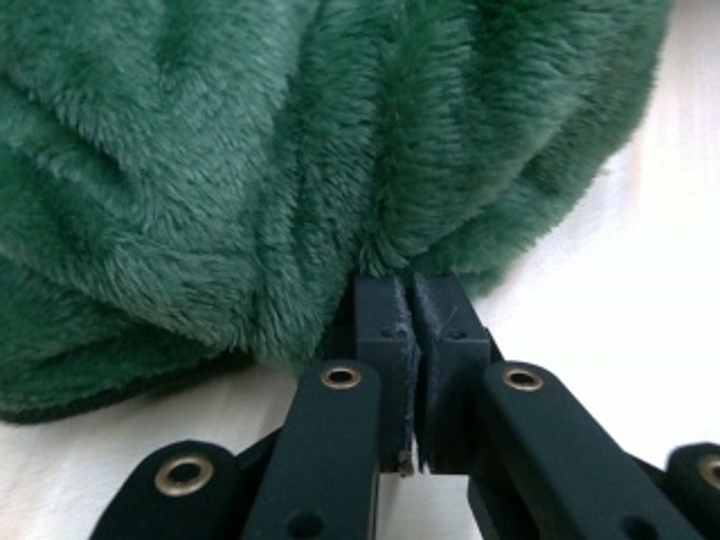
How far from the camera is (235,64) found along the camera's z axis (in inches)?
3.50

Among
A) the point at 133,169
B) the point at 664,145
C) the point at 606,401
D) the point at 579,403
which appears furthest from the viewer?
the point at 664,145

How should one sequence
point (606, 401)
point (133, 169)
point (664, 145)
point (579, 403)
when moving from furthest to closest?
point (664, 145)
point (606, 401)
point (133, 169)
point (579, 403)

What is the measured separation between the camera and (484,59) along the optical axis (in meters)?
0.090

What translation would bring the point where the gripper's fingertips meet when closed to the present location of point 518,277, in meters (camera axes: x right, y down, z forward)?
(0.032, -0.006, 0.012)

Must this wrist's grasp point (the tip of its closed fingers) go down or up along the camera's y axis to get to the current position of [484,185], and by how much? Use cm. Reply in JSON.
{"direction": "up", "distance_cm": 2.4}

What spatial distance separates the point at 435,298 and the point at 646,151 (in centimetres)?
10.5

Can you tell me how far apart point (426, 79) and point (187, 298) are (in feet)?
0.200

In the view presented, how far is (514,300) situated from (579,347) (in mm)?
19

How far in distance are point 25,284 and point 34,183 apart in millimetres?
19

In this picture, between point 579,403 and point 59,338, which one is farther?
point 59,338

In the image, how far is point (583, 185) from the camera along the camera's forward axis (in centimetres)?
11.2

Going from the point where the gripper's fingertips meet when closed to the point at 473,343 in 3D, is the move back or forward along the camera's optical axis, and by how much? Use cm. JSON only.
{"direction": "back", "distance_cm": 3.8}

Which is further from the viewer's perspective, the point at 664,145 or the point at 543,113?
the point at 664,145

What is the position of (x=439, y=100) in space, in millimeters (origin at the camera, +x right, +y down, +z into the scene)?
(15, -32, 92)

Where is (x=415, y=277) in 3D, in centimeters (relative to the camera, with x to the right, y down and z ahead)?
(1.0, 0.1, 9.2)

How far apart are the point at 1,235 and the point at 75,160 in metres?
0.018

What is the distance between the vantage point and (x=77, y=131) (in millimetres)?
85

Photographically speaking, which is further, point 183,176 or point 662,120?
point 662,120

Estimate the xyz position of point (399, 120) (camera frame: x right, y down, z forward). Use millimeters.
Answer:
(8, -29, 94)

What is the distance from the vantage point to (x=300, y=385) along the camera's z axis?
68 millimetres

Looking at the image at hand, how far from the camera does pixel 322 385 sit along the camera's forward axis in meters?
0.068

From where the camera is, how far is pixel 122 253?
8.6cm

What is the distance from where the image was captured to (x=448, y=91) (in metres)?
0.091

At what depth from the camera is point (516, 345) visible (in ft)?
0.384

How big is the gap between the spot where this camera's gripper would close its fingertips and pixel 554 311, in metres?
0.040

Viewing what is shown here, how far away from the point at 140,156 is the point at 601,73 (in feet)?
0.286
